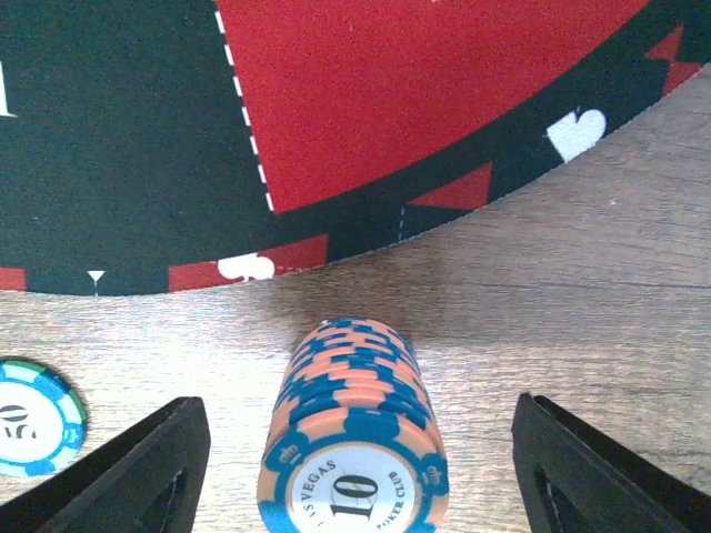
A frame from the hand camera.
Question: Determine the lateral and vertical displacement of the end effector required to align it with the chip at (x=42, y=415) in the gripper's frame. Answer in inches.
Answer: Left 3.9 inches and down 1.1 inches.

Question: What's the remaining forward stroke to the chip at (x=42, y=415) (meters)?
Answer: 0.028 meters.

